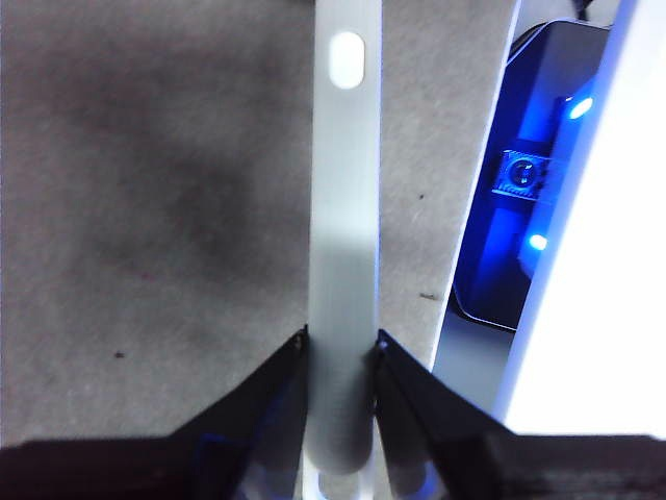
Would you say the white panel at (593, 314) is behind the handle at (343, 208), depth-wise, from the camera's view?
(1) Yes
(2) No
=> 1
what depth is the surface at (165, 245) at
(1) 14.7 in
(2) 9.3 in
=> 2
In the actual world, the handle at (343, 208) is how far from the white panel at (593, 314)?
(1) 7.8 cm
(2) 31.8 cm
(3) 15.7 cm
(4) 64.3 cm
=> 3
